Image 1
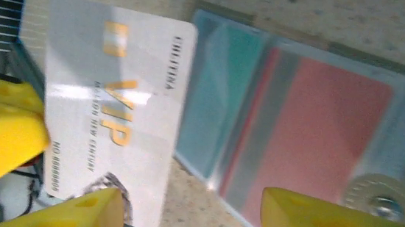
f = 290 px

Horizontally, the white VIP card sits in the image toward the left.
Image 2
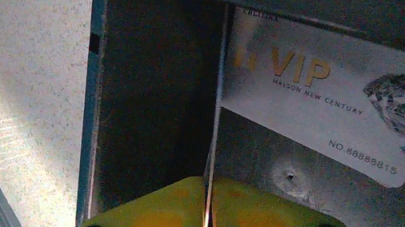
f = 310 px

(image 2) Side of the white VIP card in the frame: right.
